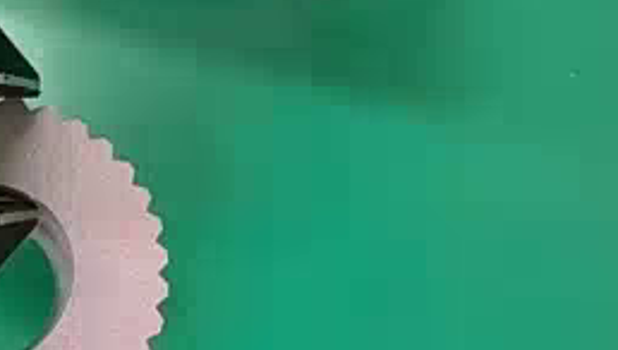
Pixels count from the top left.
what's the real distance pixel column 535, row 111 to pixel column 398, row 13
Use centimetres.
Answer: approximately 12.2 cm
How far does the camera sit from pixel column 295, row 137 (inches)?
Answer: approximately 11.7 in
